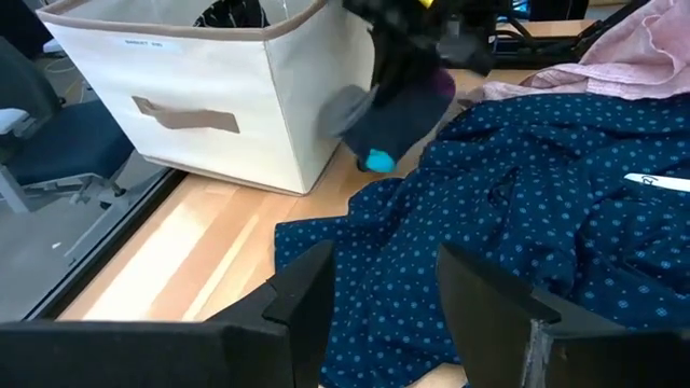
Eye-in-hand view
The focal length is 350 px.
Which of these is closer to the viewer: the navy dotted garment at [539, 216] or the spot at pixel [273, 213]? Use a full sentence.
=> Of the navy dotted garment at [539, 216] and the spot at pixel [273, 213], the one in front from the camera's view is the navy dotted garment at [539, 216].
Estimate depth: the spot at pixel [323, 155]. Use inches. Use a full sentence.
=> The camera is separated from the spot at pixel [323, 155] by 17.8 in.
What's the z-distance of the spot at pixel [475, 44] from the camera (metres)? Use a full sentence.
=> The spot at pixel [475, 44] appears at a camera distance of 0.292 m.
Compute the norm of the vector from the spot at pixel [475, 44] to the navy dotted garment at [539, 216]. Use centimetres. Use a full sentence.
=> The actual distance between the spot at pixel [475, 44] and the navy dotted garment at [539, 216] is close to 15.0 cm.
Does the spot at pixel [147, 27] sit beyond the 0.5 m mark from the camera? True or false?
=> False.
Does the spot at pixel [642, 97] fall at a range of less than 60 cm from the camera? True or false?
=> True.
